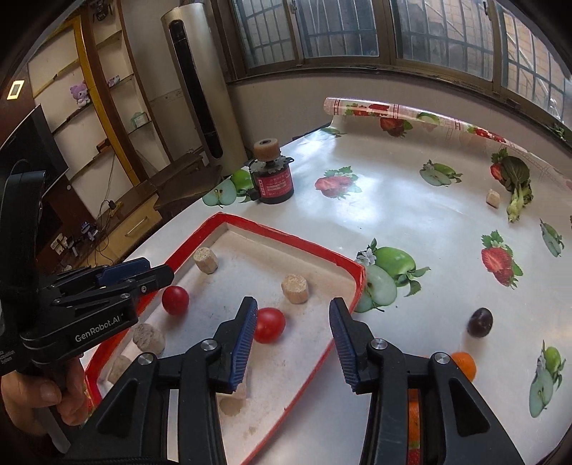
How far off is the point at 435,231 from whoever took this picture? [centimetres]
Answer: 23.4 cm
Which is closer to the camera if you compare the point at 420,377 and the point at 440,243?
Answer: the point at 420,377
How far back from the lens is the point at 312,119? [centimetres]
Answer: 136.0 cm
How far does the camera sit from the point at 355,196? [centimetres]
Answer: 30.0 cm
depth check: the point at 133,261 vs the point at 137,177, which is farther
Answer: the point at 137,177
